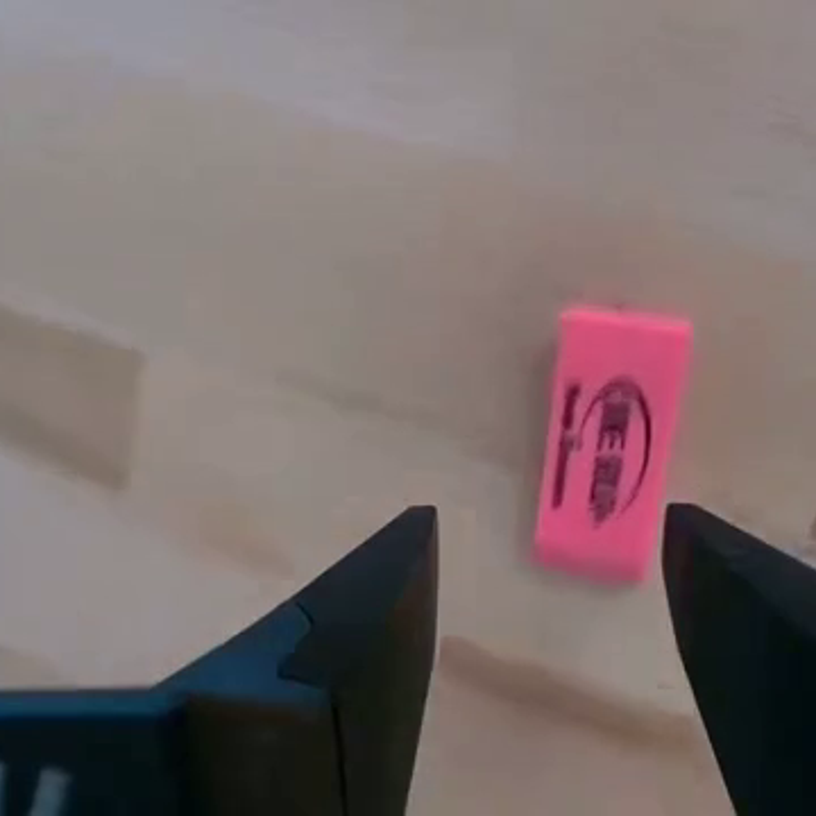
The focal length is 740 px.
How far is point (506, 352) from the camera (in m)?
0.13
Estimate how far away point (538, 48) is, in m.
0.11
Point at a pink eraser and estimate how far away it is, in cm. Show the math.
Position in the image: (624, 350)
Edges: (550, 437), (669, 452)
Apparent span = √((669 − 550)² + (452 − 437)²) = 120 px
True span ≈ 2.1 cm
Depth = focal length × true span / apparent span = 740 × 2.1 / 120 = 12.9 cm
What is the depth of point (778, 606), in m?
0.07
